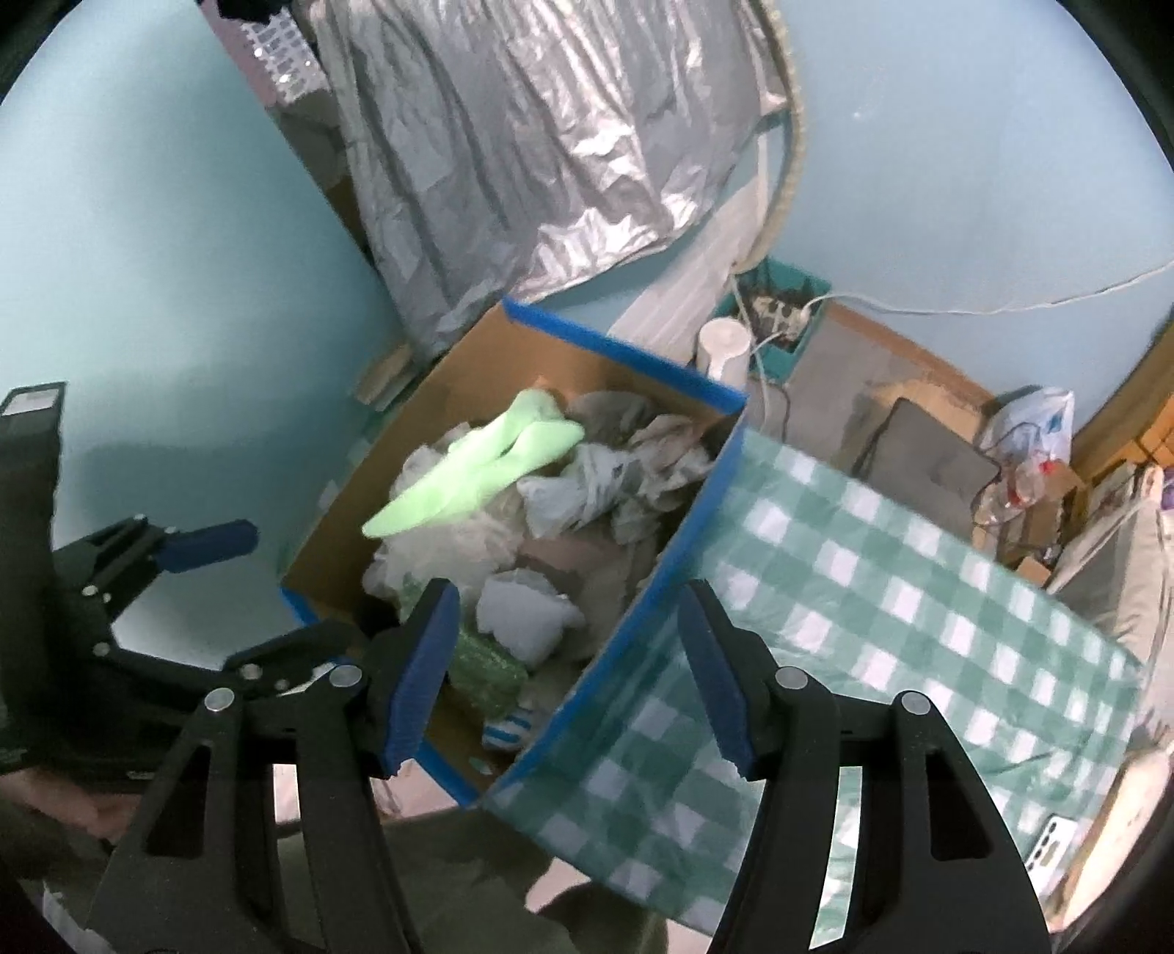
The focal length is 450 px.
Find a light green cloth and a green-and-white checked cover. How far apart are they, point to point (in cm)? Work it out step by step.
Light green cloth: at (532, 435), depth ≈ 28.9 cm
Green-and-white checked cover: at (858, 591), depth ≈ 29.4 cm
Difference across the image ≈ 27.5 cm
Depth difference = 29.4 - 28.9 = 0.5 cm
Straight-line distance = sqrt(difference across the image^2 + depth difference^2) = sqrt(27.5^2 + 0.5^2) = 27.5 cm
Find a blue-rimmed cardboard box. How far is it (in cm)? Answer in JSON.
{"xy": [519, 346], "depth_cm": 40.4}
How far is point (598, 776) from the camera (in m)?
0.283
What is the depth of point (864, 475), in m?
0.768
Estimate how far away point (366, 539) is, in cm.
35.1
